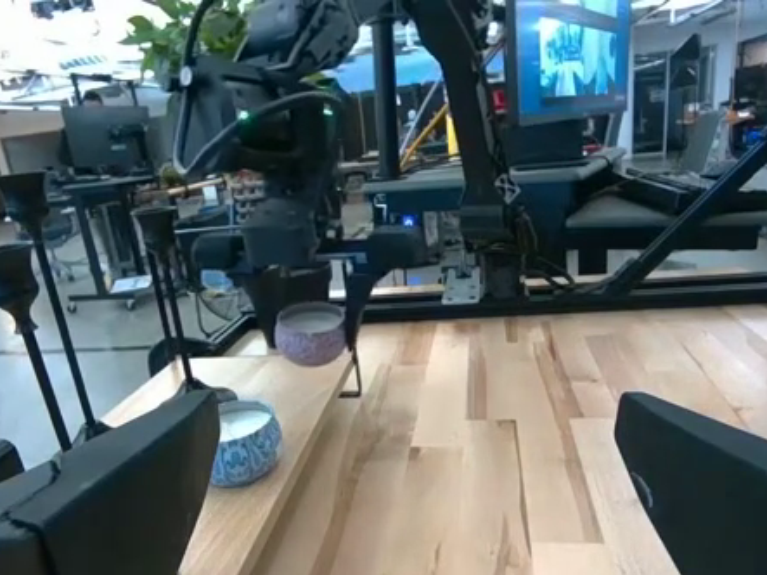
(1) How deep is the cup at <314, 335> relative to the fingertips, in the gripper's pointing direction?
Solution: 12.7 inches in the pointing direction.
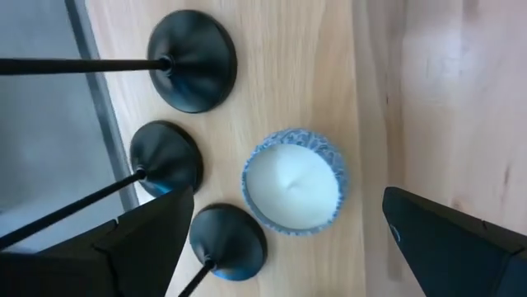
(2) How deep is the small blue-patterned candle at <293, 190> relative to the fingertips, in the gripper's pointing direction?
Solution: 1.5 inches in the pointing direction.
